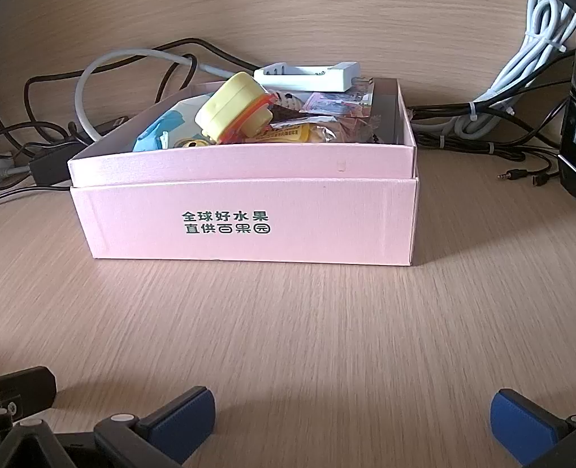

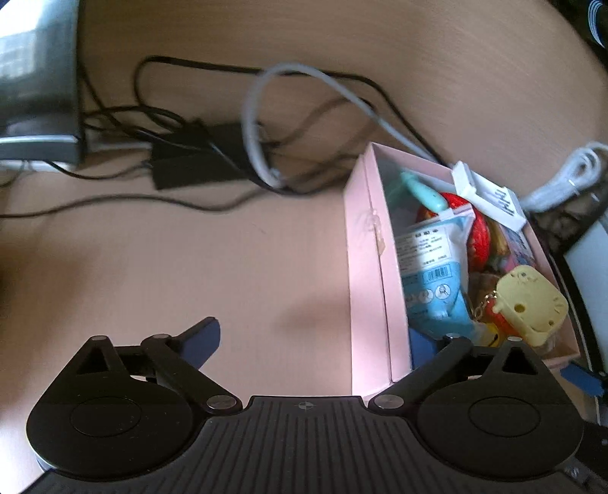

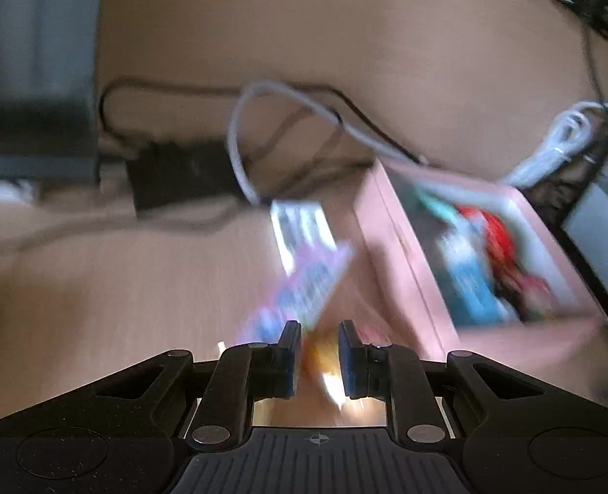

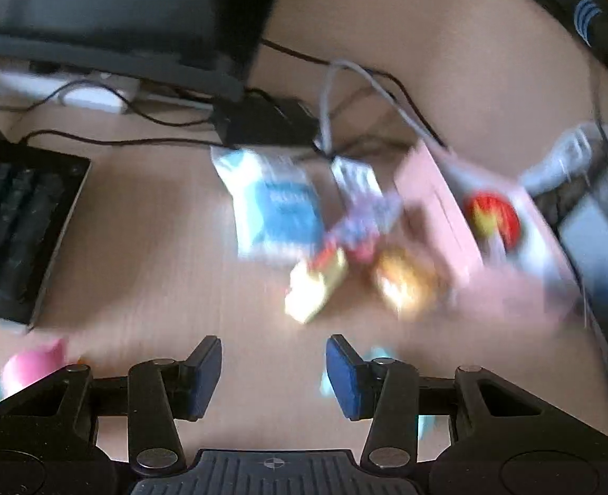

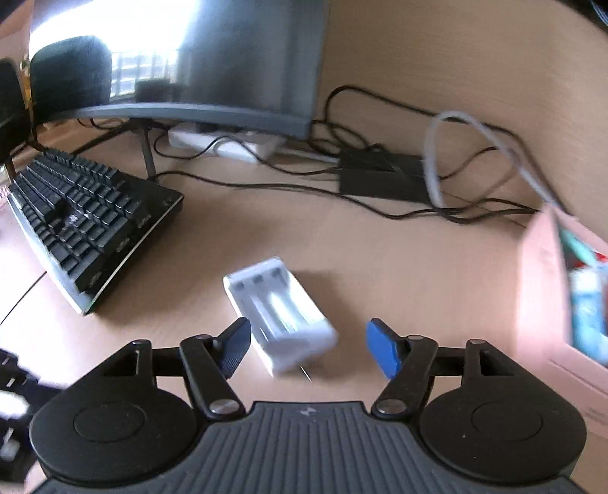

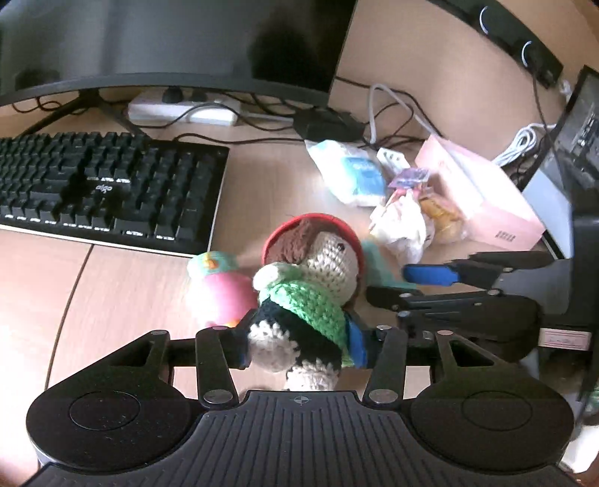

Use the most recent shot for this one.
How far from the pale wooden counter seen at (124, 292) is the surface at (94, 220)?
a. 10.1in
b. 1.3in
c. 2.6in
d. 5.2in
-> c
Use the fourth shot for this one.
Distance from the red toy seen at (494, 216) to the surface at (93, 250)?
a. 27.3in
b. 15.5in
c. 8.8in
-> b
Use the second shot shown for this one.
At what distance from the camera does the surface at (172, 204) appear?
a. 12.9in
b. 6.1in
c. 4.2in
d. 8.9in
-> d
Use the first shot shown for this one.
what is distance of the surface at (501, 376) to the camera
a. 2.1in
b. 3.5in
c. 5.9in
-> c
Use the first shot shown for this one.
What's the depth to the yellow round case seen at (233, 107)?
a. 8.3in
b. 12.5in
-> a
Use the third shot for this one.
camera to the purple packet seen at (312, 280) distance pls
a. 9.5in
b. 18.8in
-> a
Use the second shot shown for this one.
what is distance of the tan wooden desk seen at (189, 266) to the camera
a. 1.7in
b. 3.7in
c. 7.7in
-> c
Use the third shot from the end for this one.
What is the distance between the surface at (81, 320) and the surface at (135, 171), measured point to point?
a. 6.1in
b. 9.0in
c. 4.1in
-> a
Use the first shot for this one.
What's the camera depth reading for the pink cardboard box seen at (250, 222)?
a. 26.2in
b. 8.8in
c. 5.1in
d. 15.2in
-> b
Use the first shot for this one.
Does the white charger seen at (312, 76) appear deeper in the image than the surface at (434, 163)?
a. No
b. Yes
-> a
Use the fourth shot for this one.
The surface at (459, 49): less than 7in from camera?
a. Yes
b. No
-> b
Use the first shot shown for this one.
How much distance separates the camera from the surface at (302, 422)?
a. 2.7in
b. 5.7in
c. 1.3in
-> b
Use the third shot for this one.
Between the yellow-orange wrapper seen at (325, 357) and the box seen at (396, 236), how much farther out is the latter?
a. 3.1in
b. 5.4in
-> a
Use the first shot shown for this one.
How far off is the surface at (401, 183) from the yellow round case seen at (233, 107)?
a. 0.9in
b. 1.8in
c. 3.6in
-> c
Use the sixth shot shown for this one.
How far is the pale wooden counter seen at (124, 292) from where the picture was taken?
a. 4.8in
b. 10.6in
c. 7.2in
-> c
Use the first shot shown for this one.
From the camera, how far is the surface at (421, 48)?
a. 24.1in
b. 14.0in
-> b
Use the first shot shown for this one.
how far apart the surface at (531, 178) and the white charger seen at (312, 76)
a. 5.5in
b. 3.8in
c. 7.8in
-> c
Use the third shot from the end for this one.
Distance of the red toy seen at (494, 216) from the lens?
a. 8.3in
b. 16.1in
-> b
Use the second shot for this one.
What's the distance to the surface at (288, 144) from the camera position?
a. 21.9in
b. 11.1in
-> b
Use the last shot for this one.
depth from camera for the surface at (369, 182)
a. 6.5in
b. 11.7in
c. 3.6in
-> b
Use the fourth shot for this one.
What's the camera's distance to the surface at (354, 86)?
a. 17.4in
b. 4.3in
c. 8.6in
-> a
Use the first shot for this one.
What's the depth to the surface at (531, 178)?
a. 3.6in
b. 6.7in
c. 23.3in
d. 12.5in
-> d
